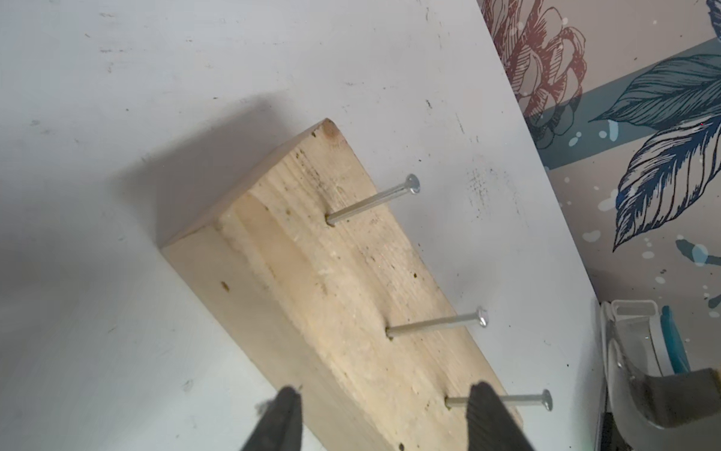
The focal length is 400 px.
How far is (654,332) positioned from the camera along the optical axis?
0.497 m

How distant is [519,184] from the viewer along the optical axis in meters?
0.468

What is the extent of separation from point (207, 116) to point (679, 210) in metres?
0.620

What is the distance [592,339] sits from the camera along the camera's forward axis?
521mm

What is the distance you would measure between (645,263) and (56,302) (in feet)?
2.262

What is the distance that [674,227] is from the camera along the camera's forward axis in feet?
1.796

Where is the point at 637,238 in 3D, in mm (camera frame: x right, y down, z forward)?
(410, 17, 583)

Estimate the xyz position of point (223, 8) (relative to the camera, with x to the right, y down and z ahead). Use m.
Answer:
(-0.071, -0.106, 0.204)

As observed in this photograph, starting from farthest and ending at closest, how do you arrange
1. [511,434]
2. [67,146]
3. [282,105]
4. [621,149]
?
[621,149] > [282,105] > [67,146] > [511,434]

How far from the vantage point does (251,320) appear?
6.10 inches

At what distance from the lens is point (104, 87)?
0.154 meters

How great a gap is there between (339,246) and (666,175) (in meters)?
0.564

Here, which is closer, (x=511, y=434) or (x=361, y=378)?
(x=511, y=434)

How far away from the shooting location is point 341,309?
0.531 feet

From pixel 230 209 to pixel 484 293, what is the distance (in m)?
0.255

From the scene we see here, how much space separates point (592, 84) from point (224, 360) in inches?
23.13

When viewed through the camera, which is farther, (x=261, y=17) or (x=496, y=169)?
(x=496, y=169)

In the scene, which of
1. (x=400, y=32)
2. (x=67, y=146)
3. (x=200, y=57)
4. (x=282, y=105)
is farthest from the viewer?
(x=400, y=32)

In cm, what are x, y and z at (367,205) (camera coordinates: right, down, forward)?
(0.3, -0.8, 15.4)

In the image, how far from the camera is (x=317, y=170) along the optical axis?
170 millimetres

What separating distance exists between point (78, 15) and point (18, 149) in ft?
0.181

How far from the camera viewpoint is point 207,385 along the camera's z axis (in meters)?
0.160

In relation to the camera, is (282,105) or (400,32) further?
(400,32)
